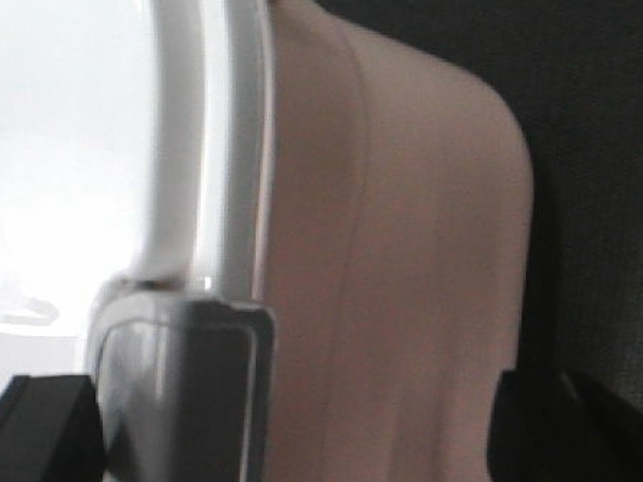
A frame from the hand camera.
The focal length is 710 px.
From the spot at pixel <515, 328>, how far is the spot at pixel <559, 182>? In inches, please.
1.9 inches
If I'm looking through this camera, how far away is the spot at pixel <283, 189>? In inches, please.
5.8 inches
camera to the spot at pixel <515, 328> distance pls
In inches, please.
9.1 inches
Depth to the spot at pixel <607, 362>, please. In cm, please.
21.4 centimeters
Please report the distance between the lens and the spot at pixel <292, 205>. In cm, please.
15.1 centimeters
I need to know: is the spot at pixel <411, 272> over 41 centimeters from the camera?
no
